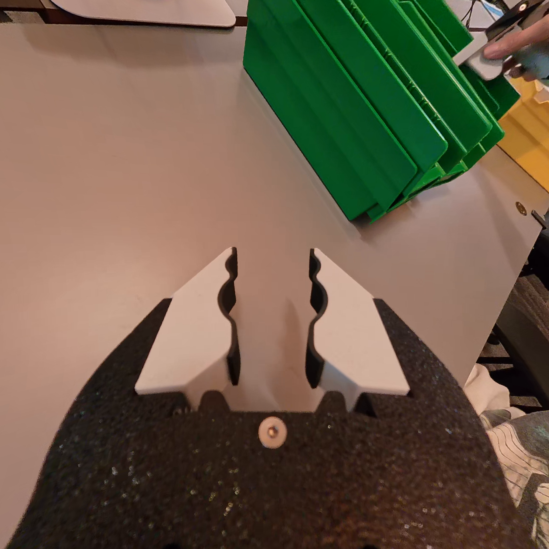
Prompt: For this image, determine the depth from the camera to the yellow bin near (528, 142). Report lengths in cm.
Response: 54.7 centimeters.

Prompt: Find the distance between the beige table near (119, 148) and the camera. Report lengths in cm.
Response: 21.9 centimeters.

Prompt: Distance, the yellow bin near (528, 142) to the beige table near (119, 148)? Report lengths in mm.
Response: 842 millimeters.

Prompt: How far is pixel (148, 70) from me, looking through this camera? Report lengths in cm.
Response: 25.9 centimeters.

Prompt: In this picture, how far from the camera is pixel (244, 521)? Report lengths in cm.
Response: 3.9 centimeters.

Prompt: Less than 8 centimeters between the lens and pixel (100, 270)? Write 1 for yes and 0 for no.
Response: 0

